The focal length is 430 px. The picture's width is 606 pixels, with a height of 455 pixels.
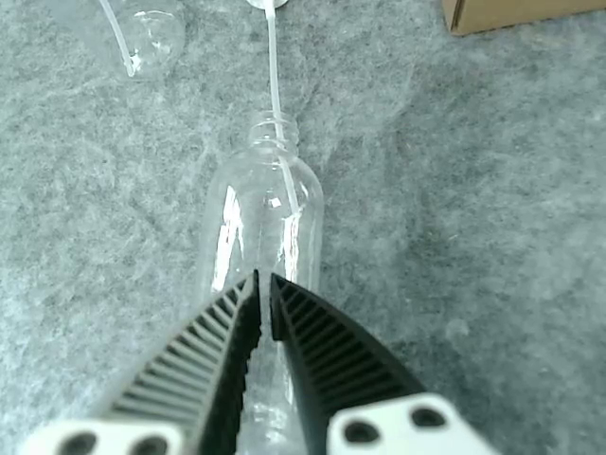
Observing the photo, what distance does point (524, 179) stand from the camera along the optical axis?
0.623ft

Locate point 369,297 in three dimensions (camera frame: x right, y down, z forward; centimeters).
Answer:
(3.0, 2.9, 18.5)

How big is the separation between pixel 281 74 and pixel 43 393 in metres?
0.198

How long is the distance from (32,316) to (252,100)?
0.519 feet

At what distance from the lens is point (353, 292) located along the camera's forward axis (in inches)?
7.44

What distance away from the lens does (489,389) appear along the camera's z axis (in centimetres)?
16.8

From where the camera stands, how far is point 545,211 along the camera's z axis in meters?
0.185

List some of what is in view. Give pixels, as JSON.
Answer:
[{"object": "uncapped bottle", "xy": [266, 218]}]

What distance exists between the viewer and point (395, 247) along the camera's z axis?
191 millimetres

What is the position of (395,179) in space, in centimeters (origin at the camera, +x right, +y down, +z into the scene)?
(4.3, -2.4, 19.6)

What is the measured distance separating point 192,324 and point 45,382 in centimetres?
15.0

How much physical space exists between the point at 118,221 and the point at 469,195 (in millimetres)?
173

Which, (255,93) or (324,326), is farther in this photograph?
(255,93)

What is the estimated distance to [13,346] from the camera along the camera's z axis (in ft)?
0.713

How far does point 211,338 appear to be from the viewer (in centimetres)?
10.3

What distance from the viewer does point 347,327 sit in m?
0.106

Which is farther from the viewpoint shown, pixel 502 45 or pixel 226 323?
pixel 502 45
